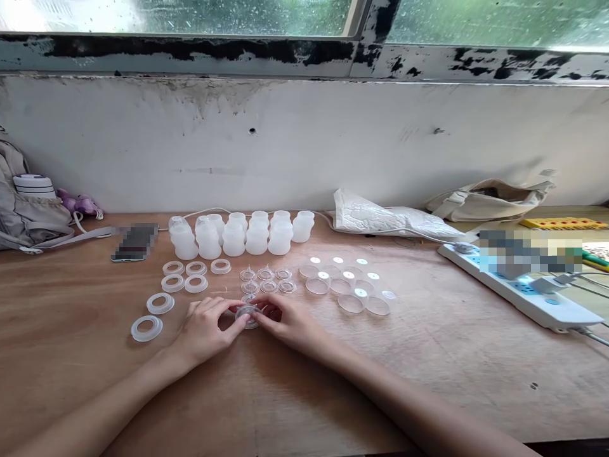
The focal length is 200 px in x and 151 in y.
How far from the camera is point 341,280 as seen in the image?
0.459 metres

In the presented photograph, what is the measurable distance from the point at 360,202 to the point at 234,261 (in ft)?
1.283

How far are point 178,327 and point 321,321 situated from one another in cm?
23.4

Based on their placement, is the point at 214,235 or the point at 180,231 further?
the point at 214,235

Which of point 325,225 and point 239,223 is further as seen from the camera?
point 325,225

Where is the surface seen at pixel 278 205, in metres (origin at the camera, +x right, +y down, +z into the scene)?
(-0.084, -0.100, 0.653)

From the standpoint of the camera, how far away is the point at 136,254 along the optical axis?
381mm

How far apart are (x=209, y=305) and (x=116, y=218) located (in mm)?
506

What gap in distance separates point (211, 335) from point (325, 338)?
14.9 centimetres

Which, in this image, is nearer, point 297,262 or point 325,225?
point 297,262

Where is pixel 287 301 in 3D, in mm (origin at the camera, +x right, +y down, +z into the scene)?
(-25, 142, 301)

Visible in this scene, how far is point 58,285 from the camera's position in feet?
0.904

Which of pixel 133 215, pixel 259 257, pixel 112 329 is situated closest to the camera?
pixel 112 329

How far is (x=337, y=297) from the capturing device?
0.409 m

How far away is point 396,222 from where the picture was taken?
58.8 cm

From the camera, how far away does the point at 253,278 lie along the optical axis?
0.398 m

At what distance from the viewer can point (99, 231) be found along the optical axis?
397mm

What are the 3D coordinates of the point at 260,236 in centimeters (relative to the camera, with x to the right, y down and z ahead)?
(-9.5, 2.4, 43.2)

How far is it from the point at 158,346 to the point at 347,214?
1.750 ft

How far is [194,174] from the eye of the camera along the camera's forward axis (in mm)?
502

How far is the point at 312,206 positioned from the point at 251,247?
32.3cm

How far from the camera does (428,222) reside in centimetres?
64.4

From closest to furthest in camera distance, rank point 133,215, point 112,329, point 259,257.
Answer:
point 112,329, point 259,257, point 133,215
